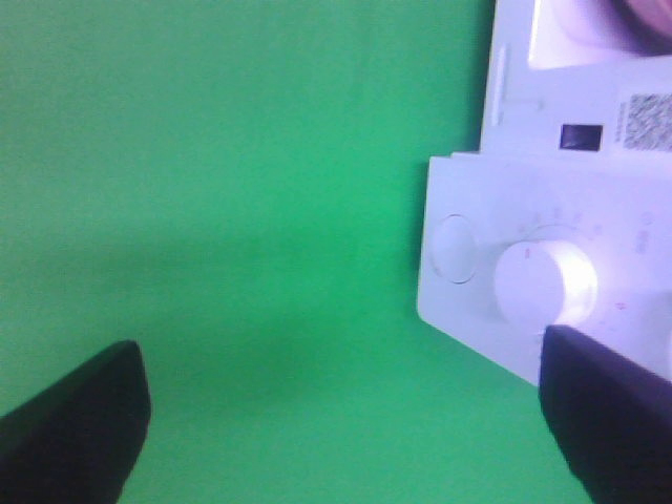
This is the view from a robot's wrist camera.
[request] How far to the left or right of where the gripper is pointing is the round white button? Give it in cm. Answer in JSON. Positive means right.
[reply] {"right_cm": 6.1}
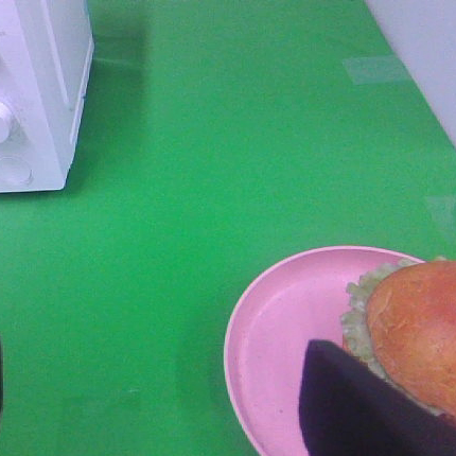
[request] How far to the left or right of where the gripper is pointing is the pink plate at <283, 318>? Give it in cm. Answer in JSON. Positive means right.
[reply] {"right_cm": 10.5}
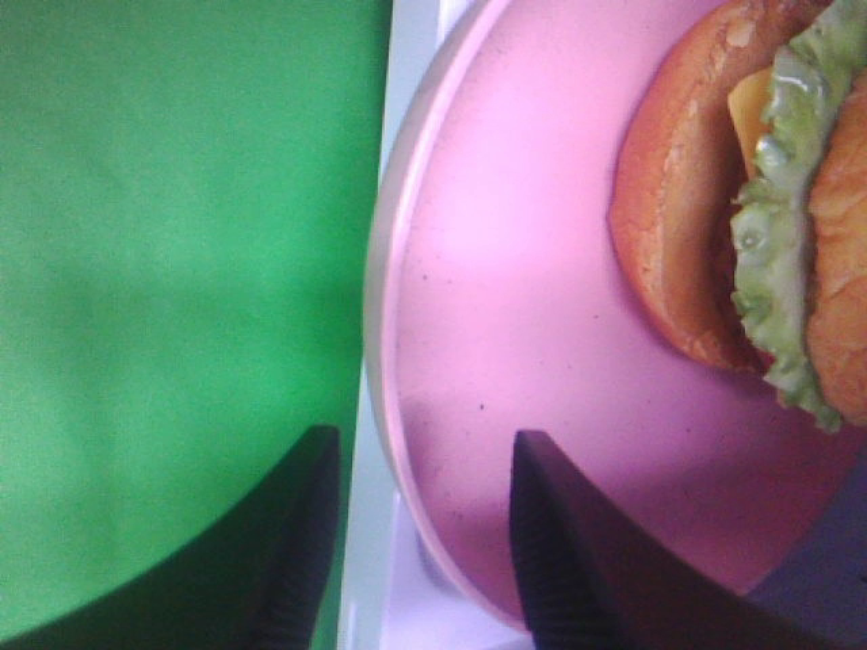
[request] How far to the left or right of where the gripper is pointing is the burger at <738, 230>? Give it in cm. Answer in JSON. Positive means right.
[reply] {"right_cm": 7.1}
